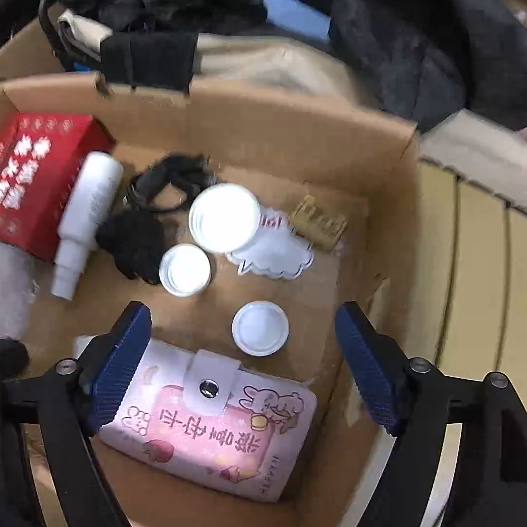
> If the goal is to get the red box @ [17, 201] nearer the photo's vertical midline, should I tap its right or left side?
left
> From the camera's view, which side of the white bottle @ [97, 183] faces away from the round white cap @ [261, 325], left or right, so a sideways reach there won't hit the round white cap @ [261, 325]?
left
> If this photo were printed across a two-page spread, which page would the white bottle @ [97, 183] be on, left or right?
left
> If you crop this photo from the bottom edge upward, is the round white cap @ [261, 325] the last of the two to be cut away, compared with the white bottle @ [97, 183]?
no
